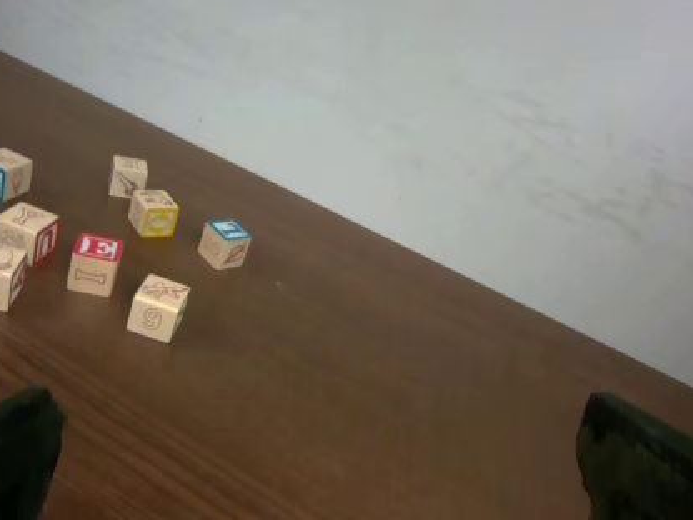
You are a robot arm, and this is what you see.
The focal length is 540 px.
(1) What is the distance that the fingertips are from the tan block at x=160, y=300 (metres)? Reply in plain English.
Solution: The fingertips are 0.280 m from the tan block at x=160, y=300.
